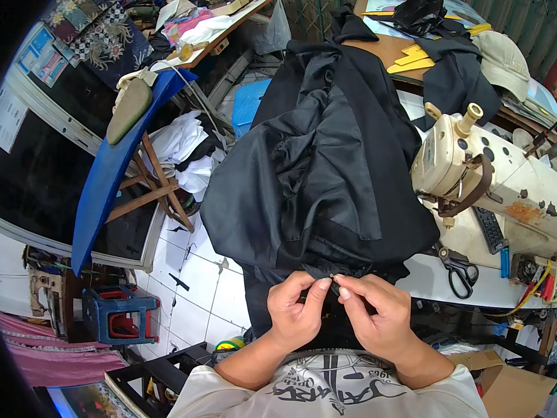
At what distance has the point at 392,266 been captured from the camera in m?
0.308

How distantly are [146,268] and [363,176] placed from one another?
1.616 m

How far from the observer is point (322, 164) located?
0.278 metres

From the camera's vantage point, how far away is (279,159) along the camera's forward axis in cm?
31.6

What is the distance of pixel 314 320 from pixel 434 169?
0.213 meters

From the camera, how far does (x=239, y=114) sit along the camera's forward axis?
2.866 feet

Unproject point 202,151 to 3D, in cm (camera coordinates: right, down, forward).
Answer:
(-39.6, -29.2, 102.9)

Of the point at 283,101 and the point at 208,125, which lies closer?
the point at 283,101

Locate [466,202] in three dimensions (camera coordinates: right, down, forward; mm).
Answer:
(160, -6, 131)

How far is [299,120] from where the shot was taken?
0.375m

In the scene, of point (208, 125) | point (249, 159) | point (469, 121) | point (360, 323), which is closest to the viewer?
point (469, 121)

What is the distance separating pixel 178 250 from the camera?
136.1cm

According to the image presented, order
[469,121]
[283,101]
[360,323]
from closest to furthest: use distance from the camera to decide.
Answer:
[469,121] < [360,323] < [283,101]

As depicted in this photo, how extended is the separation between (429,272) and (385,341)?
0.206 metres

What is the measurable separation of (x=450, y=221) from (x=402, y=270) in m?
0.133

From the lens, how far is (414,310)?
0.763 m

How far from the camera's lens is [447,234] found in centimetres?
30.7

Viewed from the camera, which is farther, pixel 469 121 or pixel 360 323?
pixel 360 323

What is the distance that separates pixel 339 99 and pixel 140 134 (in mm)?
786

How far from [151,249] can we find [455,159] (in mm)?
1721

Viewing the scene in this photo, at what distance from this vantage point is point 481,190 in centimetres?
11.5

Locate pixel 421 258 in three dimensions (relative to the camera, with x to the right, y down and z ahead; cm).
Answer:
(25.5, 9.1, 31.8)
